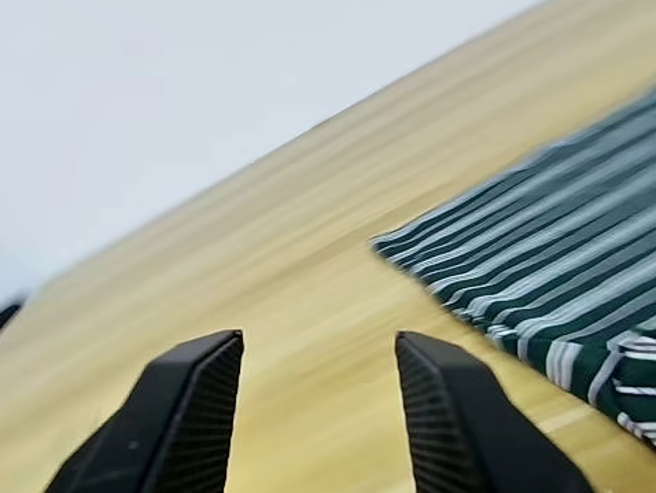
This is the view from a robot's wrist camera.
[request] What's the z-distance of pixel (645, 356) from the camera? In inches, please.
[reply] ~7.1 in
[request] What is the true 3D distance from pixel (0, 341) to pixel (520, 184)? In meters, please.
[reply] ~0.704 m
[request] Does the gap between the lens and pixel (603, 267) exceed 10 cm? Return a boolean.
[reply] true
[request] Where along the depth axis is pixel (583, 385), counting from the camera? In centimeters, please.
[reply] ~18.5 cm
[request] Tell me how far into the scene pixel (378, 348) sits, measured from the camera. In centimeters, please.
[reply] ~26.3 cm
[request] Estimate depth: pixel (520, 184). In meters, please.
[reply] ~0.358 m
